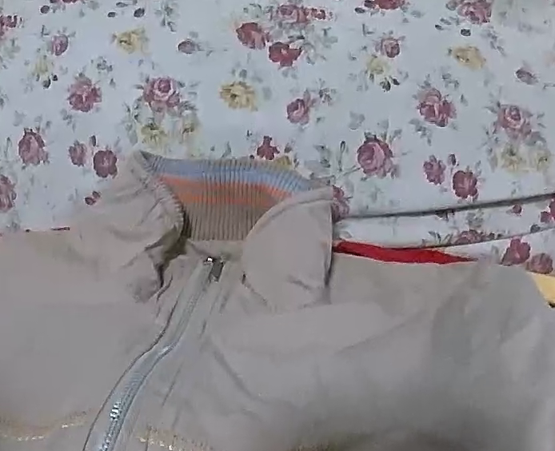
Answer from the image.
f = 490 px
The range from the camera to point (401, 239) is 34.8 centimeters.
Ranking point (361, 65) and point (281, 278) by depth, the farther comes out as point (361, 65).
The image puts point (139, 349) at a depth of 23.5 centimeters.
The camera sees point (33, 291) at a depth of 27.5 centimeters.
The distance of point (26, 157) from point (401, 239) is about 29.2 centimeters.
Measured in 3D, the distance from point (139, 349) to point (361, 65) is 25.1 centimeters.
